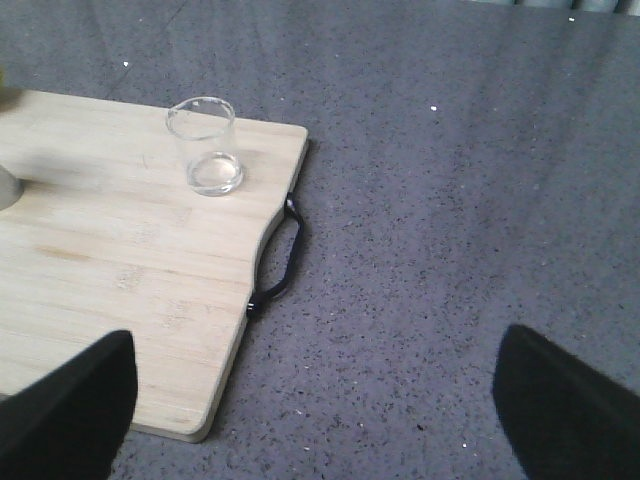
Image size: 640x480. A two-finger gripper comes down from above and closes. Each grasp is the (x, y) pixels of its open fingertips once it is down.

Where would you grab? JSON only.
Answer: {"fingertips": [[158, 152], [252, 136]]}

